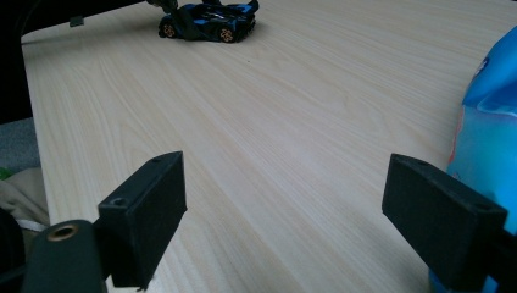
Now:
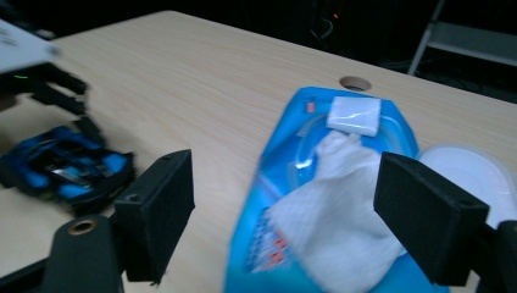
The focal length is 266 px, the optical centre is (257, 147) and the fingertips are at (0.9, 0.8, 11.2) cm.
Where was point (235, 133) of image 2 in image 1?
[395, 81]
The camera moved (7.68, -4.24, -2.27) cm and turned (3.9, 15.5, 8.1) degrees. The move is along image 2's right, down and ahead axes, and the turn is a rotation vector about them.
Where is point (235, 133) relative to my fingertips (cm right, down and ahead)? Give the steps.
Match in image 1: (395, 81)
Lens distortion: small
Corrected for the turn = (395, 81) rotated by (-3.9, -15.5, -8.1) degrees = (304, 93)
Shift in x = 304 - 235 = 69 px
Pixels from centre = 304 - 257 = 47 px
Depth = (focal length * move right - pixels from centre * move ahead) / shift = (266 * 7.68 - 47 * (-2.27)) / 69 = (2042.88 - (-106.69)) / 69 = 2149.57 / 69 = 31.2 cm
Right of the camera = (x - centre x) * depth / focal length = (235 - 257) * 31.2 / 266 = -2.6 cm
Down from the camera = (y - centre y) * depth / focal length = (133 - 147) * 31.2 / 266 = -1.6 cm
From the fingertips = (right, down, depth) - fingertips = (-2.6, -1.6, 31.2) - (0.9, 0.8, 11.2) = (-3.5, -2.4, 20.0) cm
Between the fingers? no
